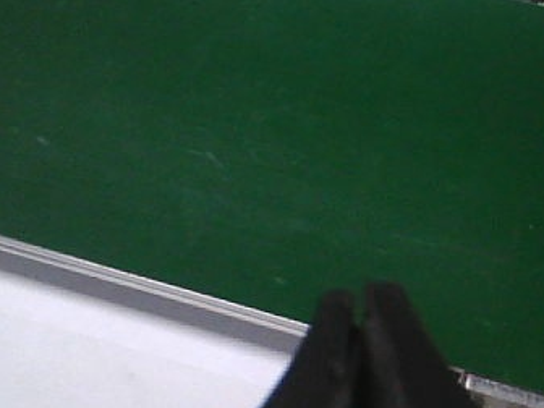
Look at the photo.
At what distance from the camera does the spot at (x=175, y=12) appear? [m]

0.319 m

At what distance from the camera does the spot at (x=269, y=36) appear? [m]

0.311 m

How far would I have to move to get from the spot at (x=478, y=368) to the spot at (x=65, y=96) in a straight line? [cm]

18.0 cm

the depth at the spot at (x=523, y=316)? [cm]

26.4 cm

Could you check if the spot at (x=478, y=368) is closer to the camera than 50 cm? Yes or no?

Yes

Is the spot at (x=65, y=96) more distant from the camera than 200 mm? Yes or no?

Yes

